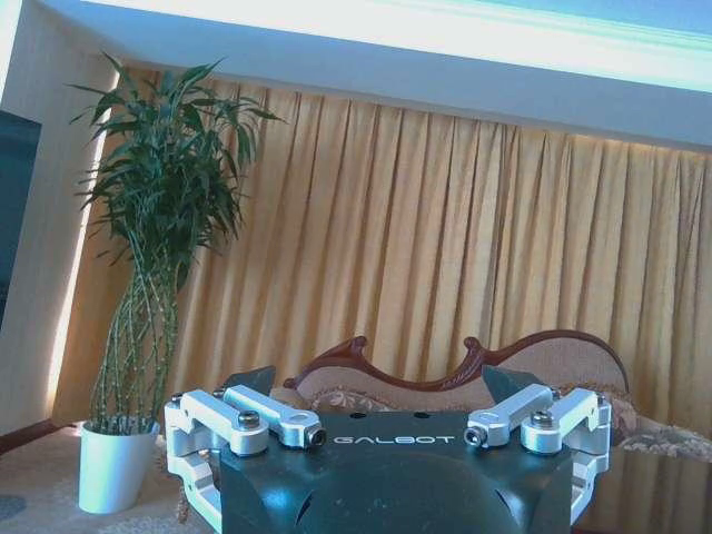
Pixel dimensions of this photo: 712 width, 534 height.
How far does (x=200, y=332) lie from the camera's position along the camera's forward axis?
2658mm

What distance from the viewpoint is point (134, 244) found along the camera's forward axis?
2010mm

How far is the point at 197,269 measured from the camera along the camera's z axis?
8.652 ft

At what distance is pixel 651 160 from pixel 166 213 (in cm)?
292.8

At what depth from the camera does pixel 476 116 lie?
2740mm

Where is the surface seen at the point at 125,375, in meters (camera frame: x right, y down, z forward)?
(-1.131, 0.504, 2.125)

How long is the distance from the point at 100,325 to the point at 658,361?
338.9 cm

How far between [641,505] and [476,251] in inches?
82.65

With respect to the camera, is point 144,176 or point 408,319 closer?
point 144,176

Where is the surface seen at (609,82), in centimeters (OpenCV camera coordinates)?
(118.2, -88.9, 204.0)

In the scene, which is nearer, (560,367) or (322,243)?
(560,367)

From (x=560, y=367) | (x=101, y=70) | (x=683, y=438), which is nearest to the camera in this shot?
(x=683, y=438)

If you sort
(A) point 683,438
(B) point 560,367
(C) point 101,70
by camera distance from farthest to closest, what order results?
1. (C) point 101,70
2. (B) point 560,367
3. (A) point 683,438

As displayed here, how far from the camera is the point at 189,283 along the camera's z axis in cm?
263.5

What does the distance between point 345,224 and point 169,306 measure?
3.774ft

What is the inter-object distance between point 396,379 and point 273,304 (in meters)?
0.95

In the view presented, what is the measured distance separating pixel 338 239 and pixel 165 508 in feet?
5.46

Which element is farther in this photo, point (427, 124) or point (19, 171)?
point (427, 124)

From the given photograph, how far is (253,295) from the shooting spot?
2.69m

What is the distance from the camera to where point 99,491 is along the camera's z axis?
187.8cm

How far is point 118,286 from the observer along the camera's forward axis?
262.2 cm

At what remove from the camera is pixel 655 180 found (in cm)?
280.7

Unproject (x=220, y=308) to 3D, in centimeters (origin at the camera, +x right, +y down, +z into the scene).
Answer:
(-82.5, 22.1, 265.0)
